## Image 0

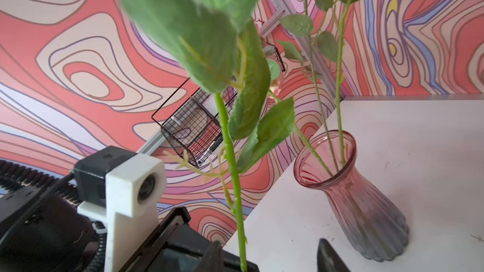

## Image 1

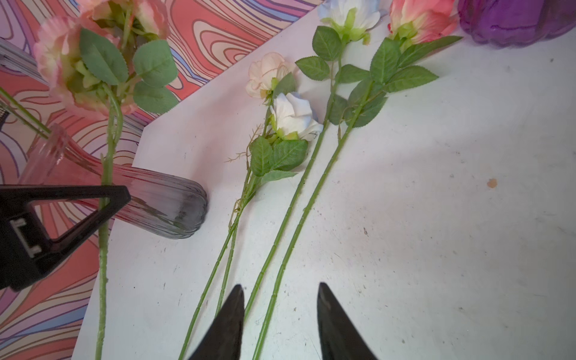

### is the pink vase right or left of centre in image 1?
Left.

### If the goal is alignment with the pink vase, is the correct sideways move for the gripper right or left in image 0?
Right.

